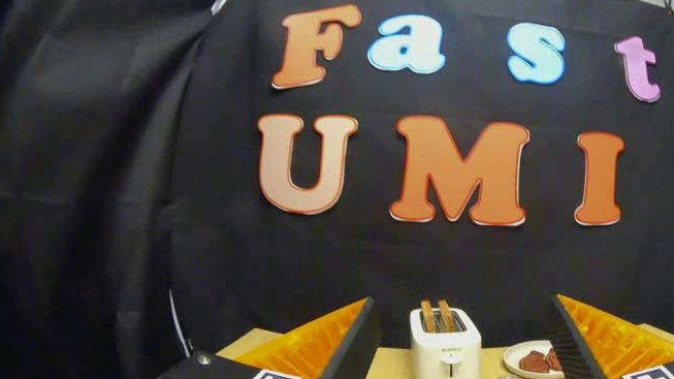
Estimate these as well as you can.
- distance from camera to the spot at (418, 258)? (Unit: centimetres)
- The camera is 79.6 cm from the spot at (418, 258).
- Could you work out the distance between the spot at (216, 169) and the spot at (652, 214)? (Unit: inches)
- My estimate is 51.5 in.
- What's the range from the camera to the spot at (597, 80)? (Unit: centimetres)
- Close to 75.2 cm.
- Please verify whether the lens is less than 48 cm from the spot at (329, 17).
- no
